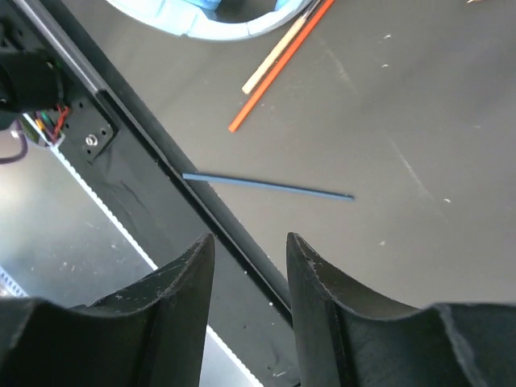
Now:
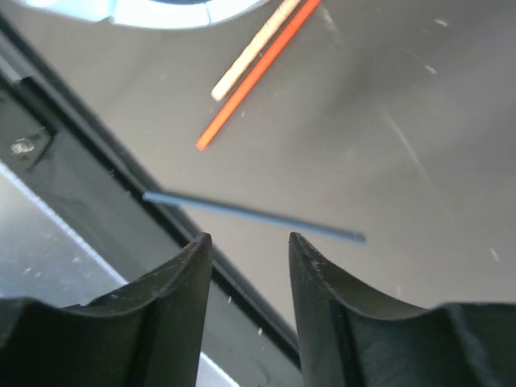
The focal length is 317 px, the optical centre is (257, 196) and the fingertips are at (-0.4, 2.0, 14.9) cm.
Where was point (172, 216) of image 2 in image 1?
[201, 196]
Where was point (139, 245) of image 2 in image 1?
[171, 225]
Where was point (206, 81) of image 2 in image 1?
[240, 81]
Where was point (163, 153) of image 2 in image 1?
[200, 140]
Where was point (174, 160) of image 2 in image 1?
[208, 145]
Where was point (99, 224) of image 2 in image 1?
[139, 208]
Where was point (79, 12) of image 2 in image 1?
[170, 29]
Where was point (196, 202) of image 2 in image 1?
[222, 178]
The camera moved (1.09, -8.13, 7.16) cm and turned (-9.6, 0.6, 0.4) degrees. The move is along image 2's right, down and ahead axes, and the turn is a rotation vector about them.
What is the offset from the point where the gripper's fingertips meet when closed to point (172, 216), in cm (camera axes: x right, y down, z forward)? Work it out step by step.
Match in image 1: (201, 196)
Lens distortion: small
With the camera's turn undone = (201, 196) rotated by (9.6, -0.6, -0.4) degrees = (197, 143)
Disparity in y = 143 - 216 = -73 px
Pixels from centre = 143 - 196 = -53 px
Depth = (focal length * move down - pixels from centre * move ahead) / disparity = (317 * (-8.13) - (-53) * 7.16) / (-73) = (-2577.21 - (-379.48)) / (-73) = -2197.73 / (-73) = 30.1 cm
Right of the camera = (x - centre x) * depth / focal length = (172 - 257) * 30.1 / 317 = -8.1 cm
Down from the camera = (y - centre y) * depth / focal length = (216 - 196) * 30.1 / 317 = 1.9 cm
Offset = (right, down, depth) - fingertips = (-8.1, 1.9, 30.1) - (-0.4, 2.0, 14.9) = (-7.7, -0.1, 15.2) cm
If I closed now, would that point be between the fingertips? no
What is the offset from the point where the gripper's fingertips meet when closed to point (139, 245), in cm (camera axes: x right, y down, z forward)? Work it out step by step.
Match in image 1: (171, 225)
Lens distortion: small
With the camera's turn undone = (171, 225) rotated by (9.6, -0.6, -0.4) degrees = (168, 172)
Disparity in y = 172 - 245 = -73 px
Pixels from centre = 172 - 196 = -24 px
Depth = (focal length * move down - pixels from centre * move ahead) / disparity = (317 * (-8.13) - (-24) * 7.16) / (-73) = (-2577.21 - (-171.84)) / (-73) = -2405.37 / (-73) = 33.0 cm
Right of the camera: about -12.5 cm
Down from the camera: about 5.2 cm
Offset = (right, down, depth) - fingertips = (-12.5, 5.2, 33.0) - (-0.4, 2.0, 14.9) = (-12.1, 3.2, 18.1) cm
If I closed now, would that point be between the fingertips? no
